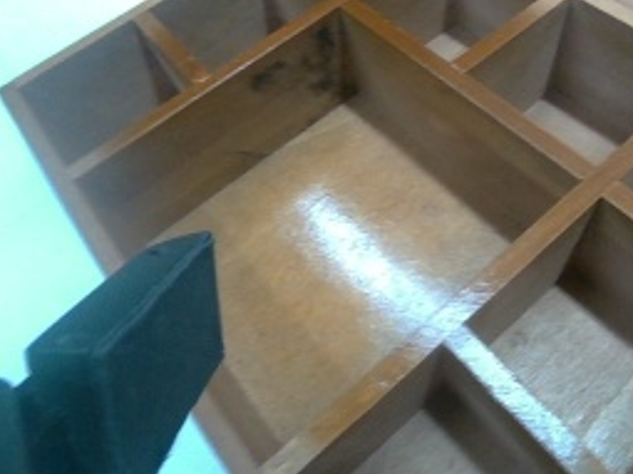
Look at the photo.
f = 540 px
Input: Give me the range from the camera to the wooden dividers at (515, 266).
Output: Roughly 142 mm from the viewpoint.
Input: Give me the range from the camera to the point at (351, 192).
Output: Roughly 226 mm from the viewpoint.
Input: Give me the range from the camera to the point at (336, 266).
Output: Roughly 211 mm from the viewpoint.
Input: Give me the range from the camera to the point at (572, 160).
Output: Roughly 152 mm from the viewpoint.
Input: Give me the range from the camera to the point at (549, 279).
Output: Roughly 173 mm from the viewpoint.
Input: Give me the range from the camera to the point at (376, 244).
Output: Roughly 211 mm from the viewpoint.
